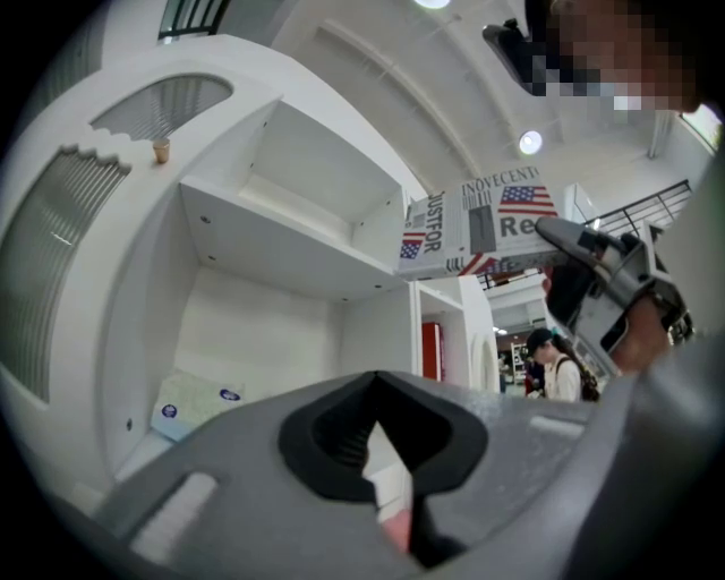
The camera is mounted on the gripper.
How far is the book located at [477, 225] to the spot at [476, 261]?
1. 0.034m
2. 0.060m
2. 0.060m

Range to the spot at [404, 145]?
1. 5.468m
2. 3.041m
2. 3.041m

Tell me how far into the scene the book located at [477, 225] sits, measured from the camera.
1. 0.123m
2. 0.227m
2. 0.227m

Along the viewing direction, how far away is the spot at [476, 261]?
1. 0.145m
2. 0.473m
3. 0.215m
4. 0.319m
3. 0.215m

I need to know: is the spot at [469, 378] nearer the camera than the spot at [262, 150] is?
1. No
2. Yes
1. No

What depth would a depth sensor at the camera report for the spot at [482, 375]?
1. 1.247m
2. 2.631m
1. 1.247m

